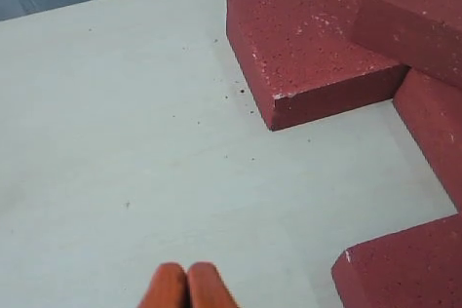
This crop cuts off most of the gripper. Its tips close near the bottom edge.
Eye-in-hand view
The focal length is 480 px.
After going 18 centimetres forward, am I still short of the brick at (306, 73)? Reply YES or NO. YES
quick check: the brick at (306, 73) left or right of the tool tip Right
